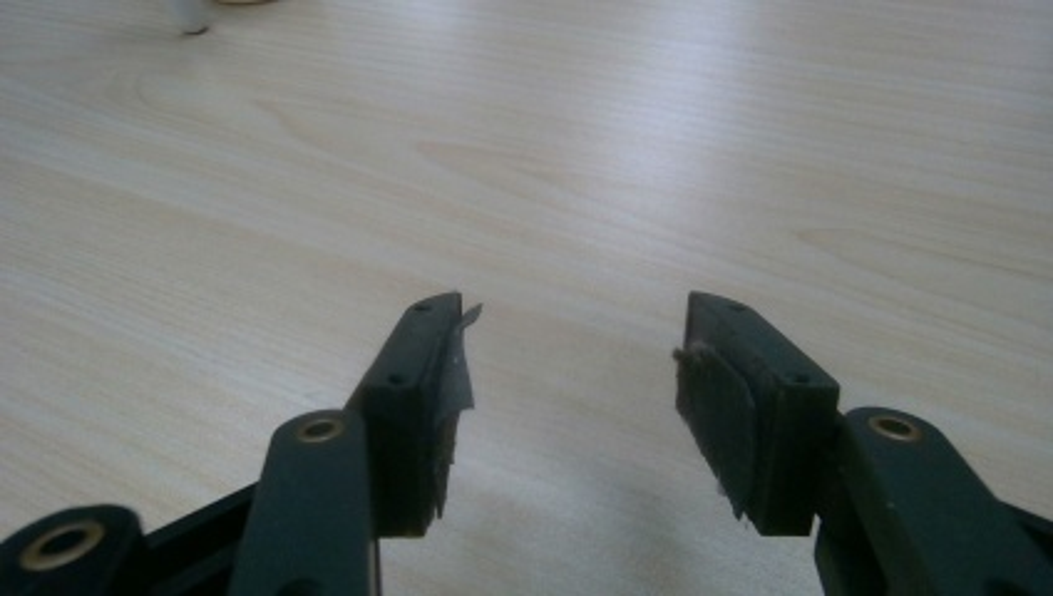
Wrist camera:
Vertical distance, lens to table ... 5.0 in
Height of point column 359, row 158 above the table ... 0.0 in
